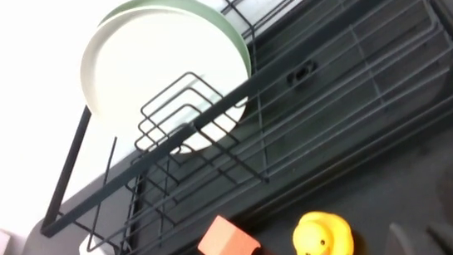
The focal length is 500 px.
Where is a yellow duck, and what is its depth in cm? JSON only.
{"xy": [323, 242], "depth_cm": 39.2}
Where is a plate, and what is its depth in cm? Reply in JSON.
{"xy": [164, 56], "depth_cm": 57.2}
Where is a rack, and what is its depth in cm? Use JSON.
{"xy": [360, 57], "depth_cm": 52.7}
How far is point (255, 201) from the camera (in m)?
0.49
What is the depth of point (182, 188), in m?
0.56
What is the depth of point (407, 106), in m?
0.43
